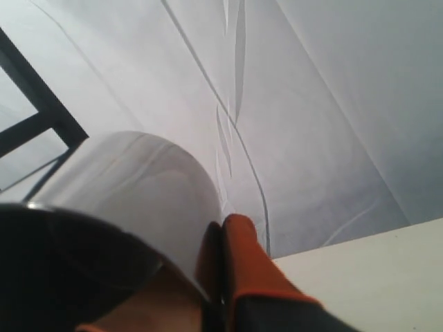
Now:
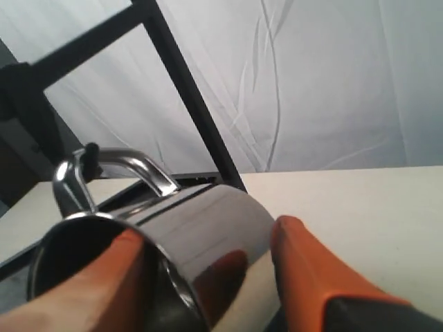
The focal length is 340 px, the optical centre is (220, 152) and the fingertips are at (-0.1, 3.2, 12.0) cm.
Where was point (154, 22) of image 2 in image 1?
[63, 125]
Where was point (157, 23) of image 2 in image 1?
[67, 126]
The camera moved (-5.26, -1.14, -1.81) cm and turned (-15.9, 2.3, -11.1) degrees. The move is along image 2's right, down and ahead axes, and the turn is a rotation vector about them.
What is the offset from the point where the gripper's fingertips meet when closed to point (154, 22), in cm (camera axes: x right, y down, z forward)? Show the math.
In image 1: (63, 125)
Lens distortion: small
With the camera's turn undone = (63, 125) rotated by (15.9, -2.3, 11.1) degrees = (52, -11)
Disparity in x = 52 - 154 = -102 px
Pixels from centre = 52 - 220 = -168 px
Depth = (focal length × move right - pixels from centre × move ahead) / disparity = (340 × (-5.26) - (-168) × (-1.81)) / (-102) = (-1788.4 - 304.08) / (-102) = -2092.48 / (-102) = 20.5 cm
Right of the camera = (x - centre x) × depth / focal length = (154 - 220) × 20.5 / 340 = -4.0 cm
Down from the camera = (y - centre y) × depth / focal length = (22 - 152) × 20.5 / 340 = -7.8 cm
Offset = (right, down, depth) - fingertips = (-4.0, -7.8, 20.5) - (-0.1, 3.2, 12.0) = (-3.9, -11.0, 8.5) cm
Between the fingers? no
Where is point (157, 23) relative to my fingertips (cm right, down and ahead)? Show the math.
In image 1: (67, 126)
Lens distortion: small
With the camera's turn undone = (67, 126) rotated by (15.9, -2.3, 11.1) degrees = (56, -9)
Disparity in x = 56 - 157 = -101 px
Pixels from centre = 56 - 220 = -164 px
Depth = (focal length × move right - pixels from centre × move ahead) / disparity = (340 × (-5.26) - (-164) × (-1.81)) / (-101) = (-1788.4 - 296.84) / (-101) = -2085.24 / (-101) = 20.6 cm
Right of the camera ≈ -3.8 cm
Down from the camera ≈ -7.7 cm
Offset = (right, down, depth) - fingertips = (-3.8, -7.7, 20.6) - (-0.1, 3.2, 12.0) = (-3.7, -10.9, 8.6) cm
Between the fingers? no
